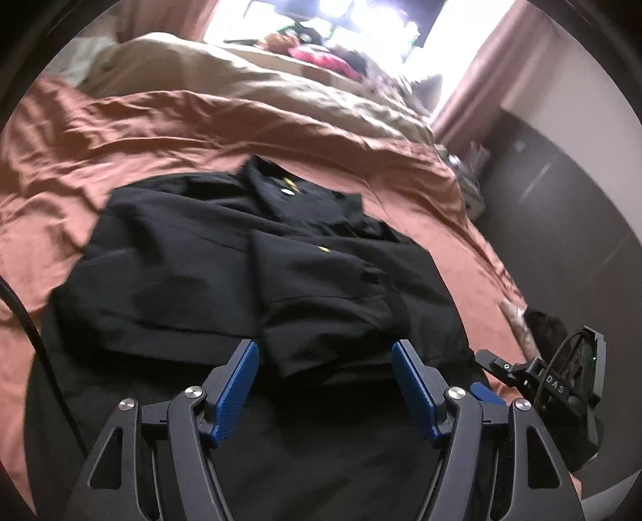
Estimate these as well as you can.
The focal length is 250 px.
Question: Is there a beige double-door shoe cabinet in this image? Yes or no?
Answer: No

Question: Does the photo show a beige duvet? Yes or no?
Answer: Yes

